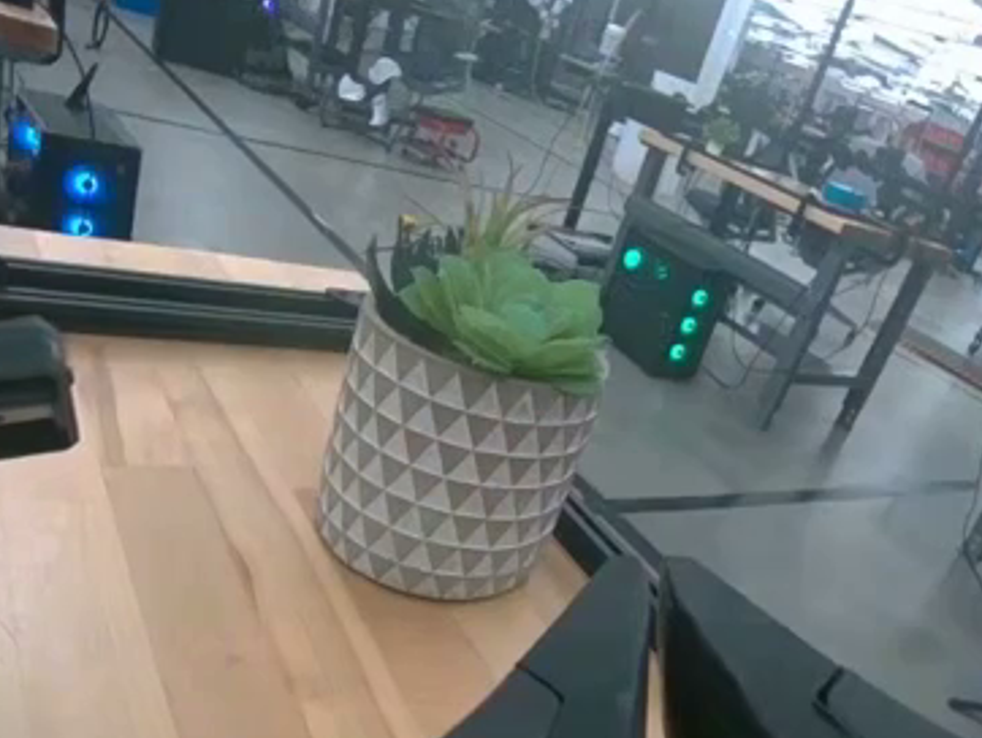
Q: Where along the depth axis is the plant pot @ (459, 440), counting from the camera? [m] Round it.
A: Approximately 0.41 m.
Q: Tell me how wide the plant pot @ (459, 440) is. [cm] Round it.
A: Approximately 12 cm.
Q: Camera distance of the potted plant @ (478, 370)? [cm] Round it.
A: Approximately 40 cm.
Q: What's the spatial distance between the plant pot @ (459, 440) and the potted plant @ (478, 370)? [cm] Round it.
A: Approximately 4 cm.
